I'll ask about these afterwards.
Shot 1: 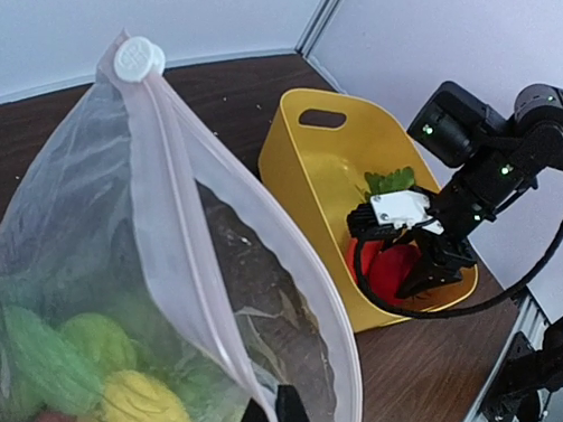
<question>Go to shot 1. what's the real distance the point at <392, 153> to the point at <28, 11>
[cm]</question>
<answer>Around 54.4 centimetres.</answer>
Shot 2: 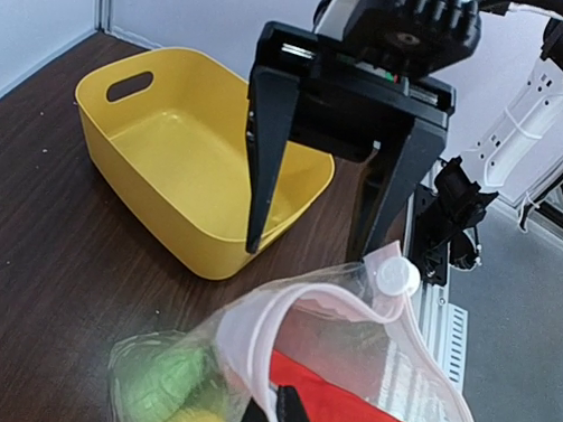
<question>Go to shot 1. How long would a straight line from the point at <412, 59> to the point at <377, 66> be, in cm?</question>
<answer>Around 7.9 centimetres.</answer>
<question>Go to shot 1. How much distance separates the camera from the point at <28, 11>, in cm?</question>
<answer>Around 35.4 centimetres.</answer>
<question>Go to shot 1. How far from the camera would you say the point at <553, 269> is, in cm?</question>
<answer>Around 58.6 centimetres.</answer>
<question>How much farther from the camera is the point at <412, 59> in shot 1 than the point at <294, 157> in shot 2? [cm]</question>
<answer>16.2 centimetres.</answer>
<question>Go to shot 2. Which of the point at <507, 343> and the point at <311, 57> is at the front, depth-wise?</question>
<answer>The point at <311, 57>.</answer>
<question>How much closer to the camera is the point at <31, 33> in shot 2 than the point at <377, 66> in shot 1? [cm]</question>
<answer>19.4 centimetres.</answer>
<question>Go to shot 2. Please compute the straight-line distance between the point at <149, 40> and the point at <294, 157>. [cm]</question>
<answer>Around 45.6 centimetres.</answer>
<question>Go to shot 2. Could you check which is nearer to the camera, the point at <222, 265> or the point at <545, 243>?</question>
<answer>The point at <222, 265>.</answer>
